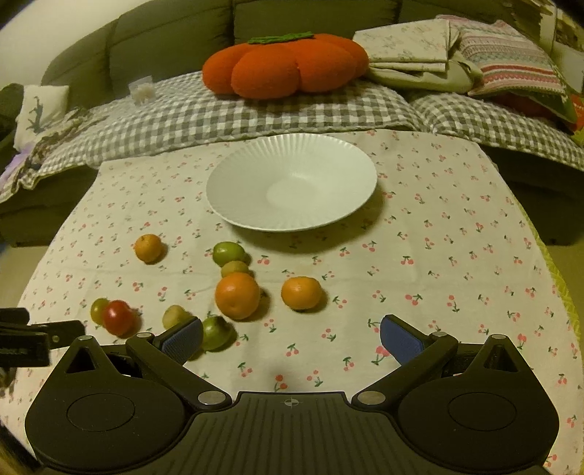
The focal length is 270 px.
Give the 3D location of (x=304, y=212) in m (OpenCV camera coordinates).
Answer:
(0.014, -0.049, 0.323)

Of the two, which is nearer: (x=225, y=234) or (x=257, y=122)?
(x=225, y=234)

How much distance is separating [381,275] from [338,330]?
0.07m

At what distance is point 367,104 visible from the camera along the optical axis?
1.497ft

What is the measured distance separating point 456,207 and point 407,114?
0.779 feet

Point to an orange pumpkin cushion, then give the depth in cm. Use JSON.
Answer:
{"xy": [285, 66], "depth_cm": 40.1}

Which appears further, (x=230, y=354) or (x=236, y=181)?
(x=236, y=181)

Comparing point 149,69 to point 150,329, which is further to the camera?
point 149,69

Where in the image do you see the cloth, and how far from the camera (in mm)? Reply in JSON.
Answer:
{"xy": [456, 227], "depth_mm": 295}

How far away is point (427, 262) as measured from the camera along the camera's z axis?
266 mm

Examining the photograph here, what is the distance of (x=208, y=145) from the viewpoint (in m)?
0.47

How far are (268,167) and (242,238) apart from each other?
0.415ft

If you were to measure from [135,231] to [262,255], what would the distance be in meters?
0.21

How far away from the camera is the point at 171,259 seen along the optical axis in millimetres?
305

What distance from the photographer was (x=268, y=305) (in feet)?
0.84

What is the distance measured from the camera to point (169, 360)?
72 mm

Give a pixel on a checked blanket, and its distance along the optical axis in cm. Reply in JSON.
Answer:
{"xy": [219, 113], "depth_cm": 46.8}

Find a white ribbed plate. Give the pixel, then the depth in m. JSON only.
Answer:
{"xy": [234, 186], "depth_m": 0.344}

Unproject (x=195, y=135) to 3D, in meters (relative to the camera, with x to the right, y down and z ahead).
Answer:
(-0.191, -0.229, 0.470)

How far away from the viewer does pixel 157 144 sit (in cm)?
47.9

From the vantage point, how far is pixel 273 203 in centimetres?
34.5
